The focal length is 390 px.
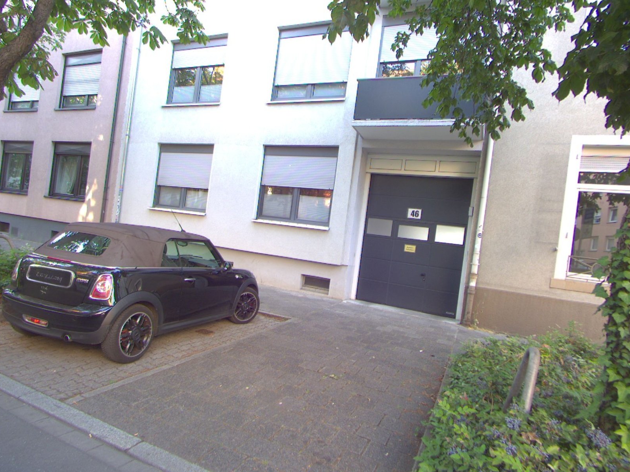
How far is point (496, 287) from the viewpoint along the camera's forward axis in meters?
7.81

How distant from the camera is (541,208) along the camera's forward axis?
760cm

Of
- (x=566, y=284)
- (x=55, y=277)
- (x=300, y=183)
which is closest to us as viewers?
(x=55, y=277)

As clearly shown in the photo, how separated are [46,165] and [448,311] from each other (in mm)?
14117

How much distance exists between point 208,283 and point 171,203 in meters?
7.06

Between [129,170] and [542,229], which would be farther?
[129,170]

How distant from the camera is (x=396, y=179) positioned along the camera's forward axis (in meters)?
9.40

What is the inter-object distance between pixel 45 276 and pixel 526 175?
317 inches

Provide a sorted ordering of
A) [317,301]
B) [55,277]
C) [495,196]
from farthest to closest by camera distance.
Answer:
[317,301], [495,196], [55,277]

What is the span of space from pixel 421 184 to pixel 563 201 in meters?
2.85

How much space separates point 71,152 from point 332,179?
9.89 m

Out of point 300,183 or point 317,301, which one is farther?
point 300,183

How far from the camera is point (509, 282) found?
7.75 meters

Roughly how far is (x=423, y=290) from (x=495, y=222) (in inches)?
84.3

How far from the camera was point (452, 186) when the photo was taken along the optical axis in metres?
8.90

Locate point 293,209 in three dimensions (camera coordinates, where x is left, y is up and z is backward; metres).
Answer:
(0.55, 0.64, -9.78)

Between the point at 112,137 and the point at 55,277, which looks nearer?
the point at 55,277

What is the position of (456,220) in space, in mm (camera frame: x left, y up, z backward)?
(-3189, 339, -8821)

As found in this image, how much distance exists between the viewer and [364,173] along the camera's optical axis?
949 centimetres

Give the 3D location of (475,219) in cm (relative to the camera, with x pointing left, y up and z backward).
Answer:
(-329, 32, -806)

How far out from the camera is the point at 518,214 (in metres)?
7.76

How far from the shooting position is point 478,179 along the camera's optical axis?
8588 millimetres

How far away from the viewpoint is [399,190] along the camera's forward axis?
9359 mm
